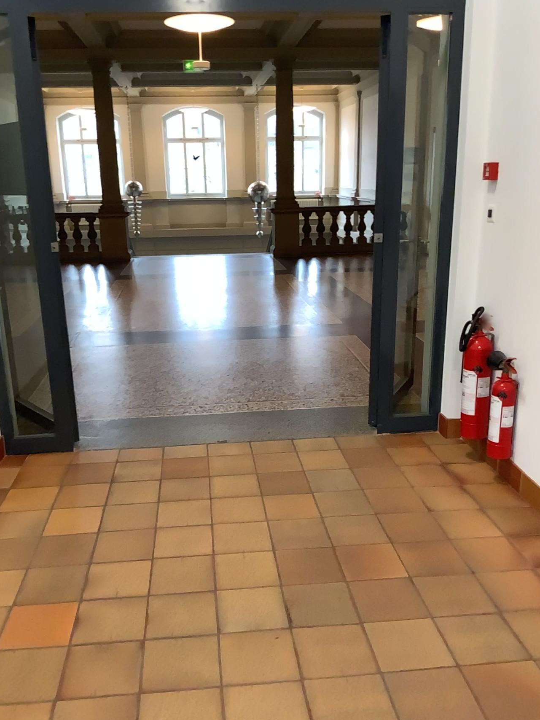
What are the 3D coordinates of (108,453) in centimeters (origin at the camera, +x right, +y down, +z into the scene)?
(-92, 53, 381)

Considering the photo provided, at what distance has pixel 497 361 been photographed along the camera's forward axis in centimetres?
331

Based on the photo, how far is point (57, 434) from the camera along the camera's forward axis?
3909 mm

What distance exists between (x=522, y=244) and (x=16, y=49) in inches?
107

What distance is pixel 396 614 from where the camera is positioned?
240 cm

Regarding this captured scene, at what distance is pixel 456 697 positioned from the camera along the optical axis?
203 cm

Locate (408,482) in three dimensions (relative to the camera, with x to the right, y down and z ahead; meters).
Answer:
(0.71, 0.62, 3.43)

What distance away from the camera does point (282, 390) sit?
4.88 metres

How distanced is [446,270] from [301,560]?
1935mm

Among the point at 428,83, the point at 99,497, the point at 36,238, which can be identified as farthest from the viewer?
the point at 428,83

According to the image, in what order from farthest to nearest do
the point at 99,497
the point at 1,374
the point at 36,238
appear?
1. the point at 36,238
2. the point at 1,374
3. the point at 99,497

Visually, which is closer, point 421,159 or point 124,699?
point 124,699

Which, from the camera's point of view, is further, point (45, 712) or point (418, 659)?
point (418, 659)

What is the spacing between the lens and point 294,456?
3736mm

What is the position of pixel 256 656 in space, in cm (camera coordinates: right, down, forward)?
(-4, 97, 220)

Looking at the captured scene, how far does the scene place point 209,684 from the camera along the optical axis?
2075 millimetres

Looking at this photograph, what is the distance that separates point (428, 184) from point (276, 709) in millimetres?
3425

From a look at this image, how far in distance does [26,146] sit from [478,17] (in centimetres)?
248

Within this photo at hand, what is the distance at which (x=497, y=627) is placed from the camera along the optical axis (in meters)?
2.33

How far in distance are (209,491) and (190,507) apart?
0.18 metres

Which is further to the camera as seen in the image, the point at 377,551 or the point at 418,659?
the point at 377,551

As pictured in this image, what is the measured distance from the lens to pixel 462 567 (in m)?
2.69

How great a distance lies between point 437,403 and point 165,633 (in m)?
2.37
